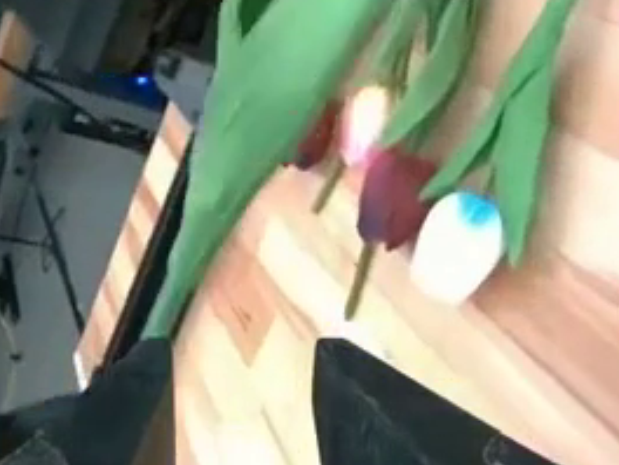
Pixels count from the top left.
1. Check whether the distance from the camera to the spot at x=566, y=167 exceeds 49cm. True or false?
false
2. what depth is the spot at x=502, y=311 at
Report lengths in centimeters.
33.4cm
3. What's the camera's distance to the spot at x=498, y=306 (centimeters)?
33.6cm
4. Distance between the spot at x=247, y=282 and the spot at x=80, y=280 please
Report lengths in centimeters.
301.4cm
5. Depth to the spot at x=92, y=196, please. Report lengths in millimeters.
3383mm
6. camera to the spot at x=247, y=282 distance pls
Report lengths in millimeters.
515mm
